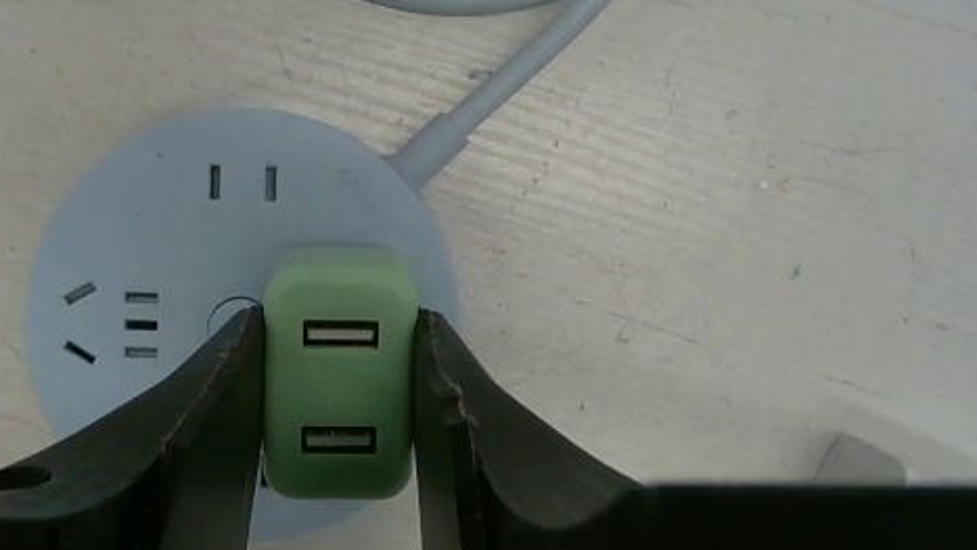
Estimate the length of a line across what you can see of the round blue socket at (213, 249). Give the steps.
Physical span ≈ 9.0 cm
Endpoints: (28, 305), (413, 190)
Apparent span = √((413 - 28)² + (305 - 190)²) = 402 px
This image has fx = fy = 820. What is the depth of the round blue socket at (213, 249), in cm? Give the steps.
Distance from the camera = focal length × physical span / apparent span = 820 × 9.0 / 402 = 18.4 cm
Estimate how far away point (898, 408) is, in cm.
21.4
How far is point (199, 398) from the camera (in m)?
0.101
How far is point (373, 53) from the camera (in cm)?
21.0
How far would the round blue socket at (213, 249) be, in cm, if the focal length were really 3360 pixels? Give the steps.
Distance from the camera = focal length × physical span / apparent span = 3360 × 9.0 / 402 = 75.2 cm
